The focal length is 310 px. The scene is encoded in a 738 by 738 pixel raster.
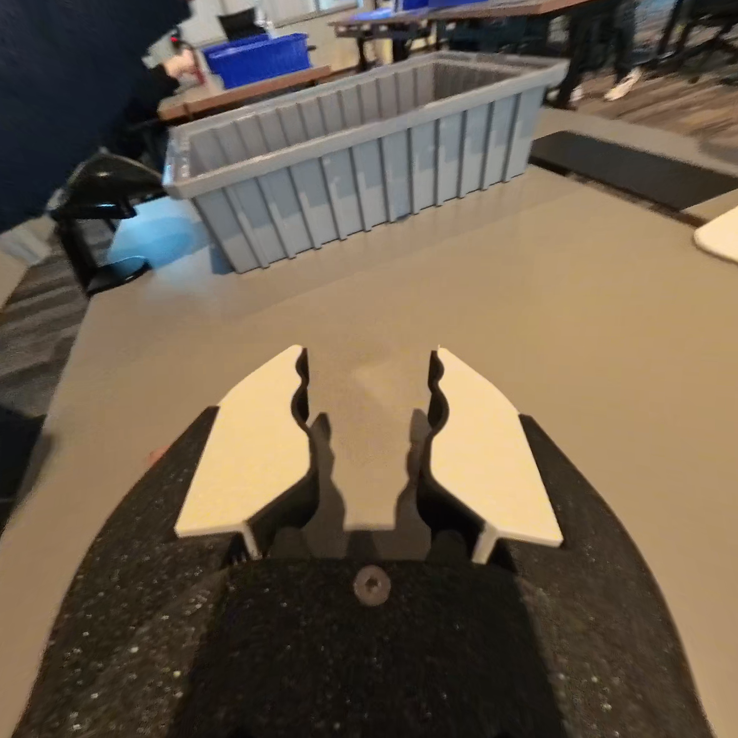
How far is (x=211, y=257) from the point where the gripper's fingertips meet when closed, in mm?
345

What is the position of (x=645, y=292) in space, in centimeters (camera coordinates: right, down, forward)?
(21.6, -5.9, 24.1)

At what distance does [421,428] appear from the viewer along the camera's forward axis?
199mm

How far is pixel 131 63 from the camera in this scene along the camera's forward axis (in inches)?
10.80

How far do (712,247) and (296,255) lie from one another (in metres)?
0.385

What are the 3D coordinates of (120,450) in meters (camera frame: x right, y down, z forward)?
(-0.180, 0.059, 0.225)

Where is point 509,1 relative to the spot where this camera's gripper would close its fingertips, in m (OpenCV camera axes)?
(0.789, -2.061, 1.600)

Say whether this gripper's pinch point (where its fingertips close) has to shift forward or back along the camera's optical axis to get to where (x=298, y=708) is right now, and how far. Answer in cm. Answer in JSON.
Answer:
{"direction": "back", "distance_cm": 10.6}

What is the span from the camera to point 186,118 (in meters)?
1.368

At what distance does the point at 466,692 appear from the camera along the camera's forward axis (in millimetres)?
40

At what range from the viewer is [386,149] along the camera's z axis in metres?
0.313

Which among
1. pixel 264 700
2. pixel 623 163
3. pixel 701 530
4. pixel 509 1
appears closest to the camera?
pixel 264 700

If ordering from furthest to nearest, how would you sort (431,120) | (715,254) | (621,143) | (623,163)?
(621,143), (623,163), (431,120), (715,254)

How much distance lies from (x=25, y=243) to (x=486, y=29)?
3575 millimetres

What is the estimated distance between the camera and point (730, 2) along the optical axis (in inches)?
93.78

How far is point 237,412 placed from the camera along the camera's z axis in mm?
90

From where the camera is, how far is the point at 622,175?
14.09 inches

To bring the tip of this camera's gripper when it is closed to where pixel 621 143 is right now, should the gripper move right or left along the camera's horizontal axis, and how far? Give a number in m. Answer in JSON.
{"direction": "right", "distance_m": 0.335}

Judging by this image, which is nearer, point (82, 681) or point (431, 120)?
point (82, 681)

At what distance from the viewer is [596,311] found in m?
0.237

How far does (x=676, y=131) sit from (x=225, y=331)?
3311 millimetres

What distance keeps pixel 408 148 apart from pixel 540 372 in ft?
0.883

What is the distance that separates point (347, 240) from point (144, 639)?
374 millimetres

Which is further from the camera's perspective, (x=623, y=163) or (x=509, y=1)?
(x=509, y=1)

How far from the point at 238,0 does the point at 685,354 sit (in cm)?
745.2

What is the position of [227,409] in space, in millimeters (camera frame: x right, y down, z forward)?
(-41, 12, 90)

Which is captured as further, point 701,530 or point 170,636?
point 701,530
